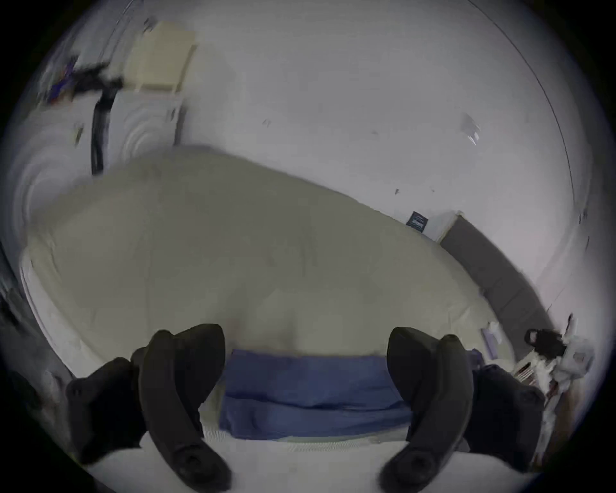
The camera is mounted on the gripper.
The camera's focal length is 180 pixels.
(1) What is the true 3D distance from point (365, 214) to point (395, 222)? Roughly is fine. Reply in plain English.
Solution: Point (365, 214) and point (395, 222) sit about 318 mm from each other.
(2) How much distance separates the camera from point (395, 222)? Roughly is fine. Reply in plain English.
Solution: The distance from the camera to point (395, 222) comes out to 1127 mm.
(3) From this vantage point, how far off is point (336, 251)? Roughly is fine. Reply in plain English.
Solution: The distance from the camera to point (336, 251) comes out to 512 mm.
